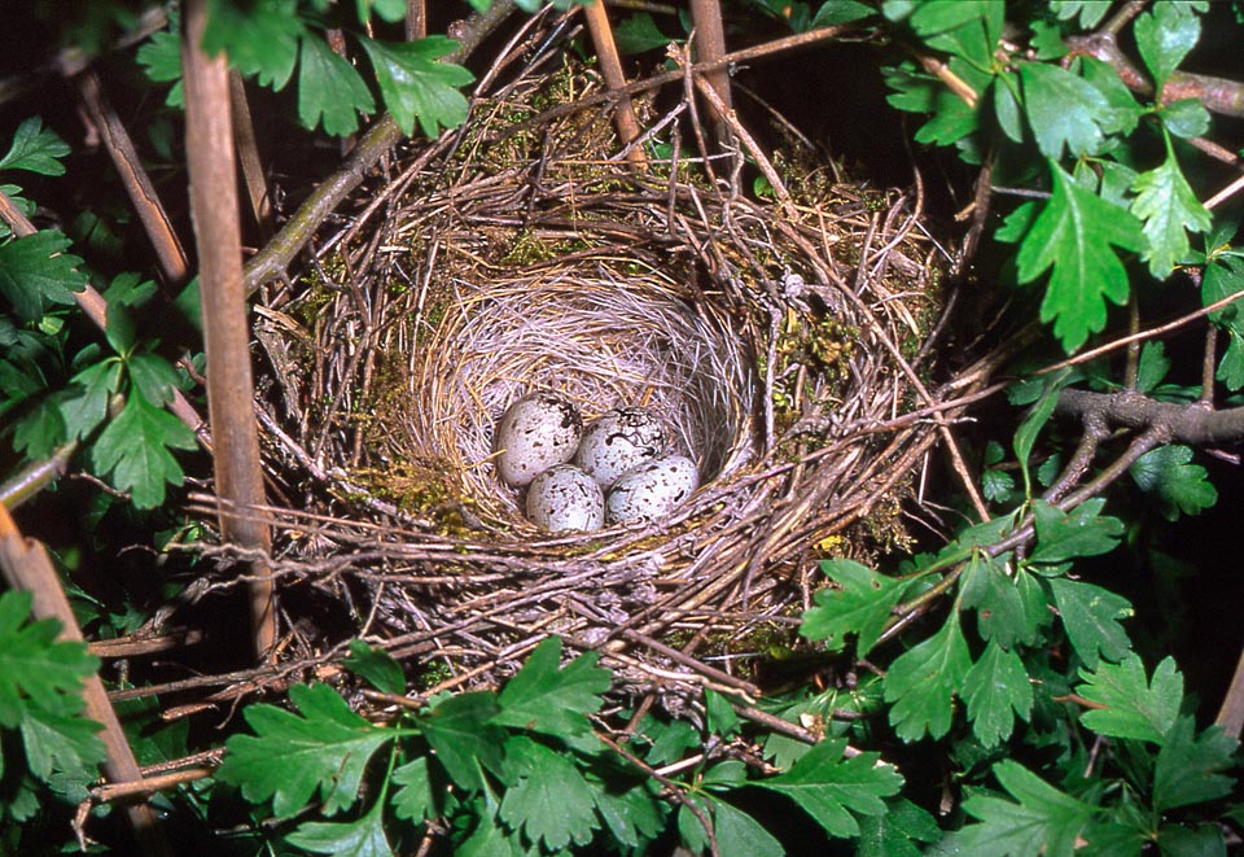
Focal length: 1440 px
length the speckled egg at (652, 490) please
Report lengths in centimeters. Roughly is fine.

2 cm

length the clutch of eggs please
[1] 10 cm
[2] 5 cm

2

